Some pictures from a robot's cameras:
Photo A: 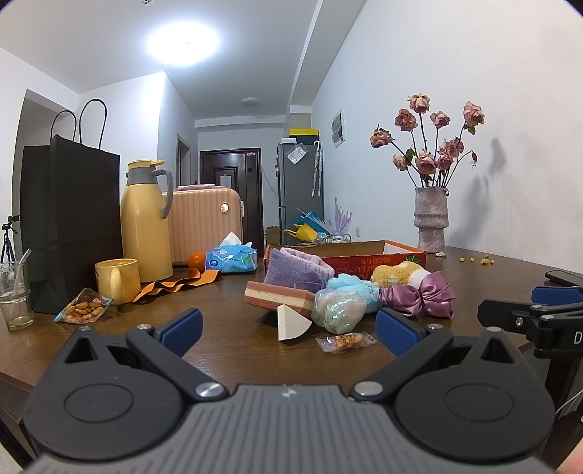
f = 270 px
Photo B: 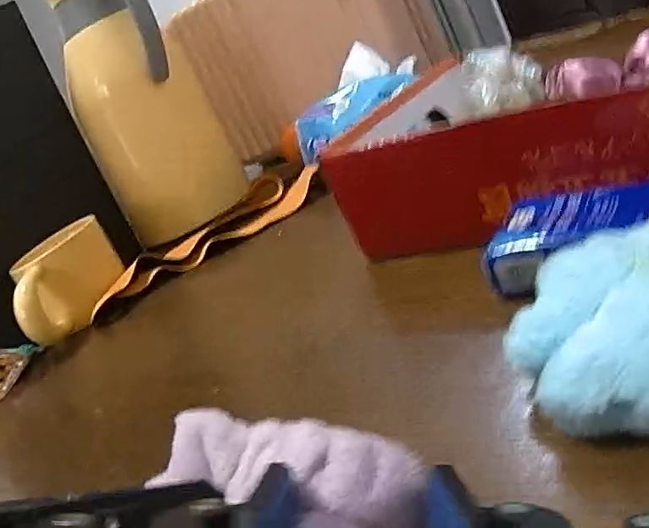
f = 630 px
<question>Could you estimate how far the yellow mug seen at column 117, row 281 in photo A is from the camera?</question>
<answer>16 in</answer>
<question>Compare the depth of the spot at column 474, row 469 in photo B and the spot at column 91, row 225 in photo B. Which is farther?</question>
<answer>the spot at column 91, row 225 in photo B</answer>
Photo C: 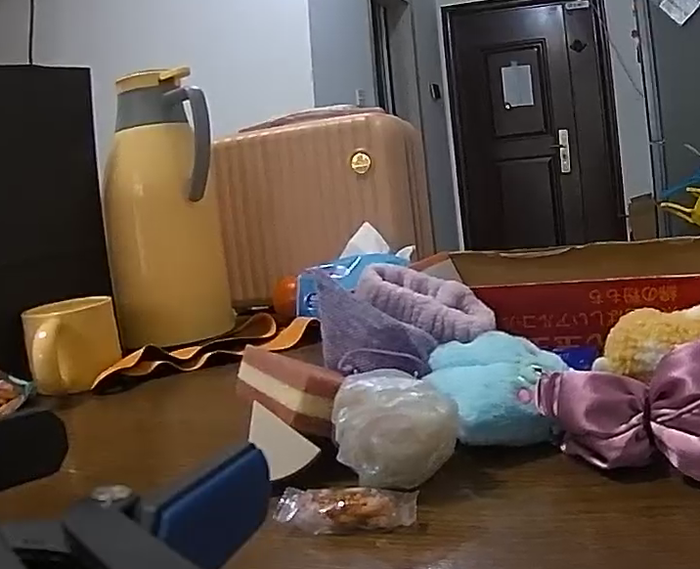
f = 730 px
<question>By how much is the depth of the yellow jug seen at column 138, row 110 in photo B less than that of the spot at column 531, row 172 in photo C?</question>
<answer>174 in</answer>
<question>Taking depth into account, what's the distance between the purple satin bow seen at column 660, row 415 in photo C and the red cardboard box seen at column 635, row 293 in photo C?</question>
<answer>6 in</answer>
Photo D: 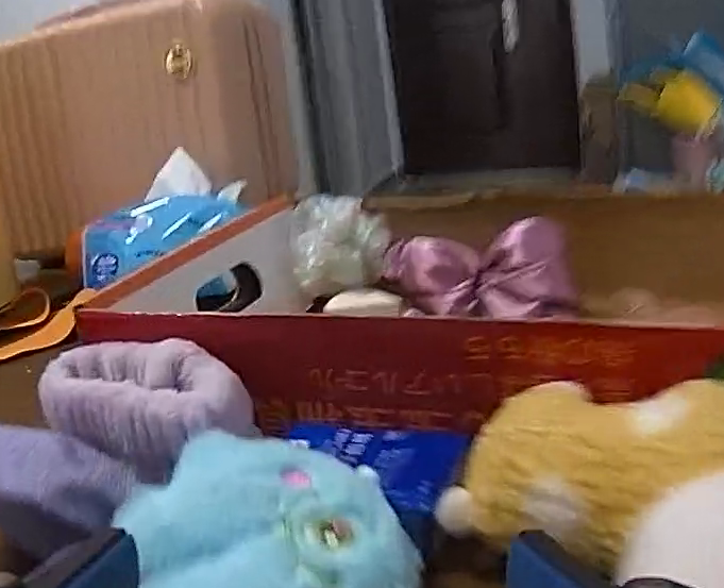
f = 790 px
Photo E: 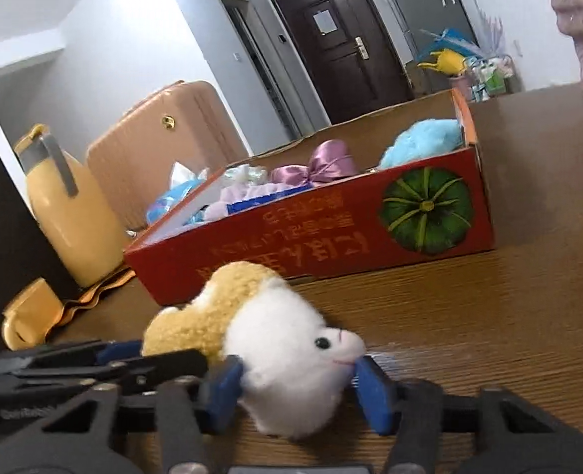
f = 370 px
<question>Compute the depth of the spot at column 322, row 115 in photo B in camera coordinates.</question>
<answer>24 in</answer>
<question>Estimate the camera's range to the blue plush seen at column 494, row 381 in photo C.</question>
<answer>15 in</answer>
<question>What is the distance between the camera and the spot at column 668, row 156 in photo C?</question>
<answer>122 in</answer>
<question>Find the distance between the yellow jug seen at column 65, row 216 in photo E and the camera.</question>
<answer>23 in</answer>
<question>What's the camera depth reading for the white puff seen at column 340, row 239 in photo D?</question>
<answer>19 in</answer>
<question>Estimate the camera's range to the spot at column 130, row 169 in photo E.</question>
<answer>28 in</answer>
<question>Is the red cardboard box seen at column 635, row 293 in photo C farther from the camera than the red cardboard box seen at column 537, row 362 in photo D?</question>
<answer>yes</answer>
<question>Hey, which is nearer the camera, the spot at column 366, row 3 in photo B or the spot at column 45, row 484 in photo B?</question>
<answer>the spot at column 45, row 484 in photo B</answer>
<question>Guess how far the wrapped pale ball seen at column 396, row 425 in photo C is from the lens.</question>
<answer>13 in</answer>
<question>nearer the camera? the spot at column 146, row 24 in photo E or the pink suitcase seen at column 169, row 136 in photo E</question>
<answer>the pink suitcase seen at column 169, row 136 in photo E</answer>
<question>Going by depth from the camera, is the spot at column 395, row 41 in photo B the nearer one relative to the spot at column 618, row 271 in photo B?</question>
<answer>no</answer>
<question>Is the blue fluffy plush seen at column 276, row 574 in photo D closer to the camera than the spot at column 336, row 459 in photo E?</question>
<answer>no</answer>
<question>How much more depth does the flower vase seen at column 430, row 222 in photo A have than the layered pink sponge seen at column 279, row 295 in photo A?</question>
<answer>21 in</answer>
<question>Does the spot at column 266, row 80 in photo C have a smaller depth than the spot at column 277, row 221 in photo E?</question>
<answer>no</answer>
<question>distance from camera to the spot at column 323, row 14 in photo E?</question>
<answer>164 in</answer>
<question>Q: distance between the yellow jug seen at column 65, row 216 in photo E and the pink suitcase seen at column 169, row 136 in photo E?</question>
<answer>9 in</answer>
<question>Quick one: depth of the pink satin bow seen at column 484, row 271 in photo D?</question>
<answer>17 in</answer>
